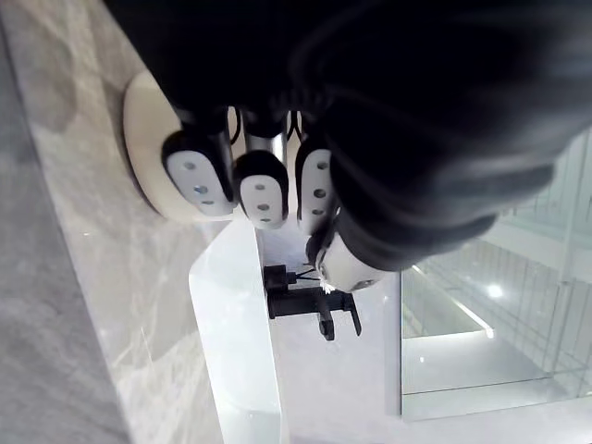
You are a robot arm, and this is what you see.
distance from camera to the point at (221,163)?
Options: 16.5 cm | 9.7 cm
9.7 cm
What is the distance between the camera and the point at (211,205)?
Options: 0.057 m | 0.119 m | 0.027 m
0.119 m
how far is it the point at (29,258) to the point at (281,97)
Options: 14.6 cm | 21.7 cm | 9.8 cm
9.8 cm
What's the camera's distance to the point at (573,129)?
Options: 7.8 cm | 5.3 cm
5.3 cm
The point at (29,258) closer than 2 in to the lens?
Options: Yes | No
No
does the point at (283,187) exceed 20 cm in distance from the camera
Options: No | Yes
No
